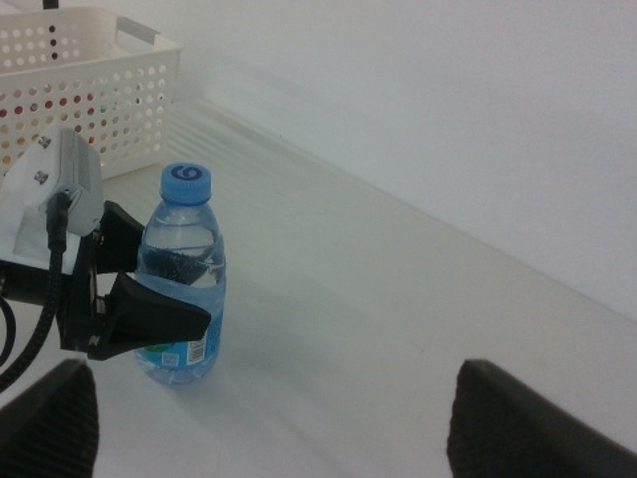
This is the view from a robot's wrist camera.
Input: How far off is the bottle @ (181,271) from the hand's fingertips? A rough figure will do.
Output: 0.26 m
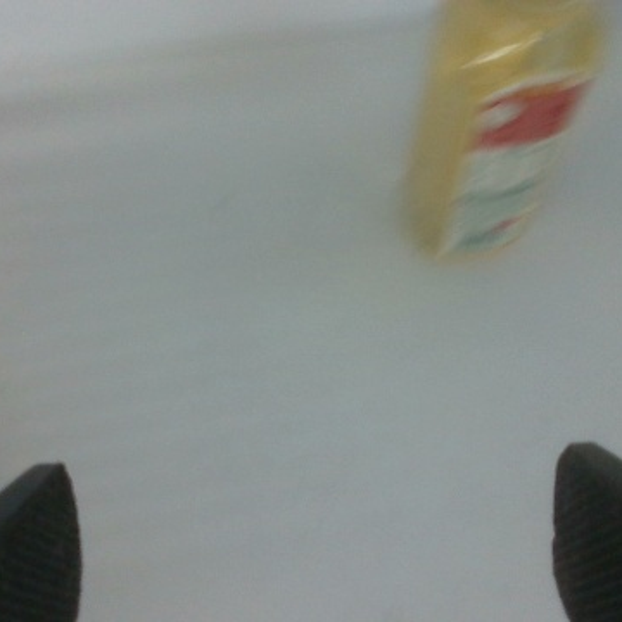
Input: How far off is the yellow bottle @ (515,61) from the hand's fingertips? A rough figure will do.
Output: 0.24 m
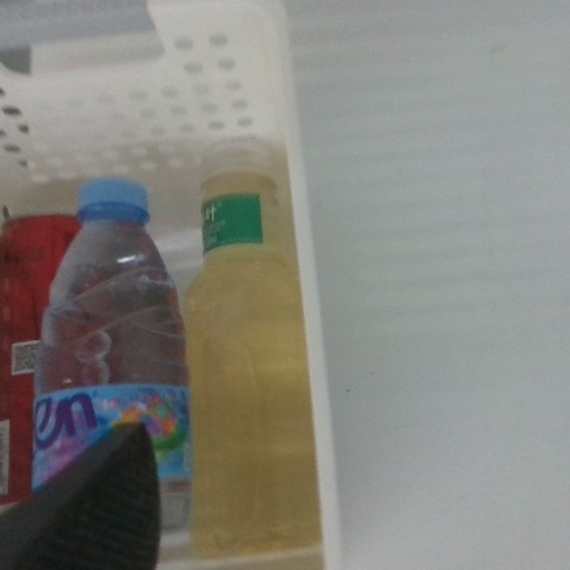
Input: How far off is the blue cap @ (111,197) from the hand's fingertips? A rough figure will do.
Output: 0.25 m
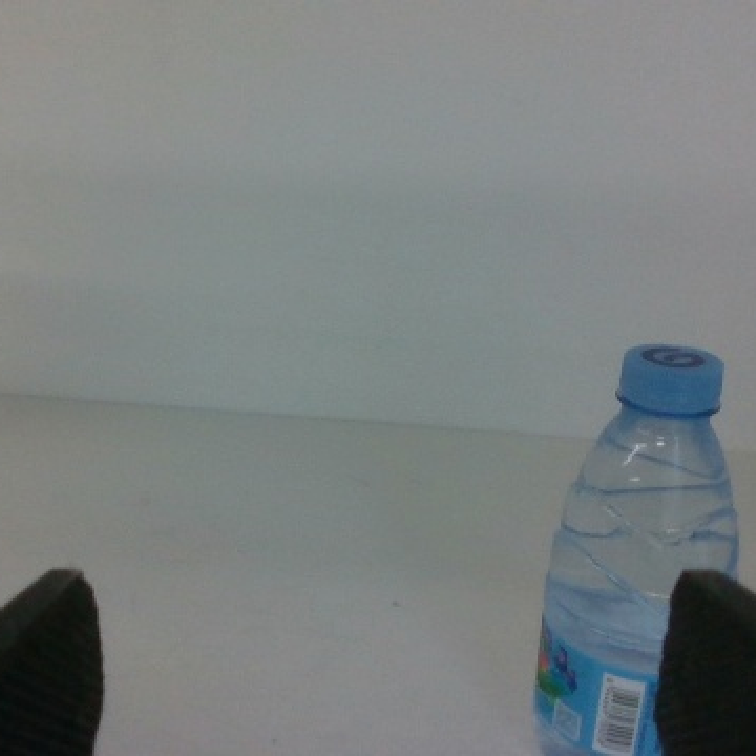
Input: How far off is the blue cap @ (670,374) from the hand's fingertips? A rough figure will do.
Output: 0.21 m
